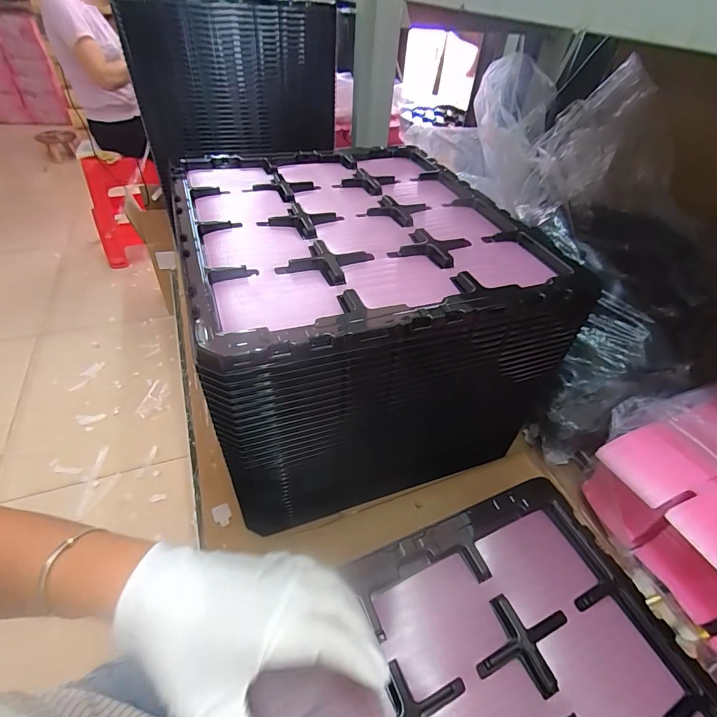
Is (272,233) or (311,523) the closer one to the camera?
(272,233)

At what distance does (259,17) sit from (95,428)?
130.3 centimetres

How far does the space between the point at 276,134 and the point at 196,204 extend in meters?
0.626

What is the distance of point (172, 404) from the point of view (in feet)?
4.686

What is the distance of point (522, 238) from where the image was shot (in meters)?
0.403

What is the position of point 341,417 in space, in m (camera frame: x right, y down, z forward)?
(-0.014, 0.050, 0.327)

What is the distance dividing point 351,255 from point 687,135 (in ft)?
1.981

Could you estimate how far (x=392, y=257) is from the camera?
1.202 ft

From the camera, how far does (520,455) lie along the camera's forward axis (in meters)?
0.511

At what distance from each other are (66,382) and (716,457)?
180.4cm

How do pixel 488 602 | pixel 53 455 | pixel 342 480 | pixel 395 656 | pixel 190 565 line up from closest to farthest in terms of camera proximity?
pixel 190 565 → pixel 395 656 → pixel 488 602 → pixel 342 480 → pixel 53 455

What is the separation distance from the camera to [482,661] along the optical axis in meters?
0.298

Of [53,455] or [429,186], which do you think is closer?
[429,186]

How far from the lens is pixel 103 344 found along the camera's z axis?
1613 mm

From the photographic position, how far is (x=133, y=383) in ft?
4.912

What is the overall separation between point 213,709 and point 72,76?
87.89 inches

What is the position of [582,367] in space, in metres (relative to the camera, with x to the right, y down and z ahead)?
(0.266, 0.011, 0.466)

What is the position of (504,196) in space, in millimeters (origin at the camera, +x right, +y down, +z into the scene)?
(233, -258, 623)

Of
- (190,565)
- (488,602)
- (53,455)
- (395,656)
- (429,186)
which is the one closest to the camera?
(190,565)

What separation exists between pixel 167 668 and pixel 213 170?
48.4 cm

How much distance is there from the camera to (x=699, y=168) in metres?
0.610

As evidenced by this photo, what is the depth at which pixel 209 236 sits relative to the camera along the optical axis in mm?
368

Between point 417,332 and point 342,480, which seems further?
point 342,480
